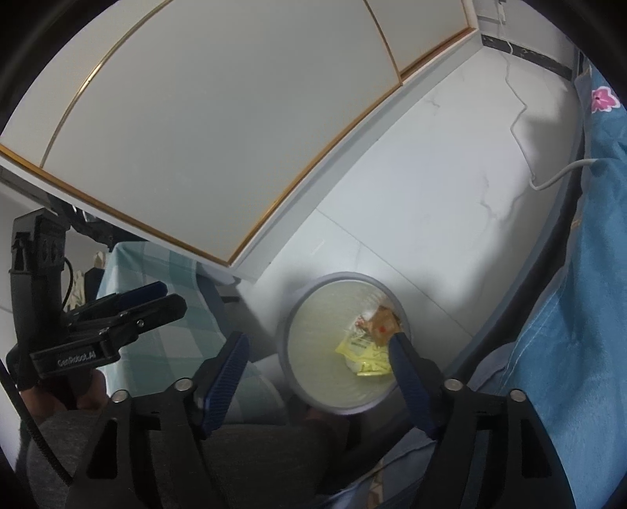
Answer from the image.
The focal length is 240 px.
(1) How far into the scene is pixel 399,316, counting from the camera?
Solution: Depth: 29.1 cm.
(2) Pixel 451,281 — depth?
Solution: Maybe 45.7 cm.
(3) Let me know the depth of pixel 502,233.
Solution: That's 42.0 cm.
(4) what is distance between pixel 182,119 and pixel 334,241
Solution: Approximately 46.5 cm.
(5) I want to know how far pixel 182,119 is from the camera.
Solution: Close to 32.0 cm.
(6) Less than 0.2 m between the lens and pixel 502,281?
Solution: No.
